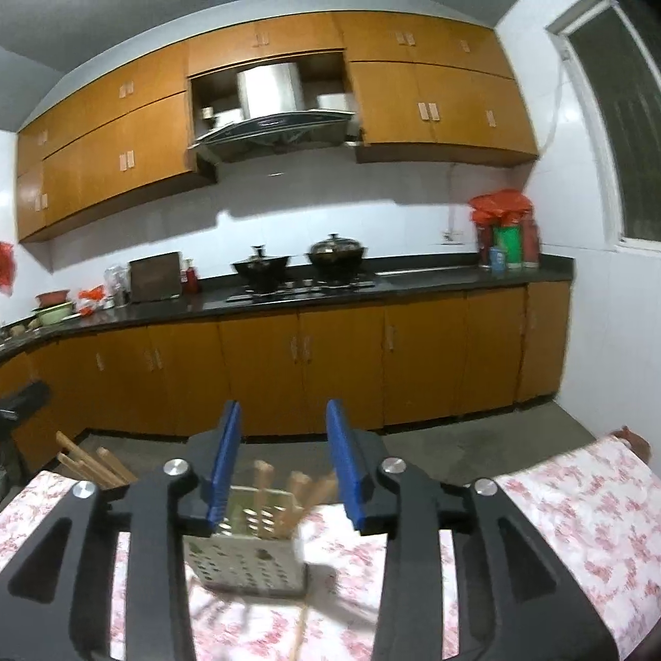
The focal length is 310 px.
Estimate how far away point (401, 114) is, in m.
1.241
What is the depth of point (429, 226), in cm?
171.1
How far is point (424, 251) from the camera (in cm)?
175.6
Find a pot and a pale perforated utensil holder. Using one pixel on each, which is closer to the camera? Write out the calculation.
Pot: at (335, 258), depth ≈ 147.6 cm
Pale perforated utensil holder: at (236, 561), depth ≈ 24.7 cm
Comparison: 24.7 < 147.6
Closer to the camera: pale perforated utensil holder
